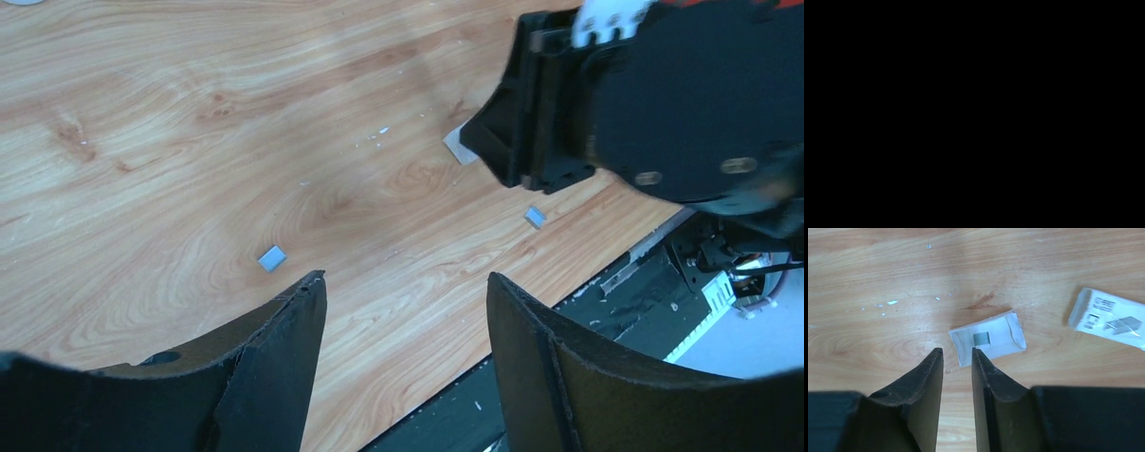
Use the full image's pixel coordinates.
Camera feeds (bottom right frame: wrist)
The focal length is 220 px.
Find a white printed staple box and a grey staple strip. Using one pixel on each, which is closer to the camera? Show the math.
White printed staple box: at (1118, 318), depth ≈ 15.0 cm
Grey staple strip: at (981, 339), depth ≈ 17.5 cm
Comparison: 15.0 < 17.5
Closer: white printed staple box
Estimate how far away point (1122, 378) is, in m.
0.181
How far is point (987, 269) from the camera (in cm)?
16.8
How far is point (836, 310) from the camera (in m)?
0.188
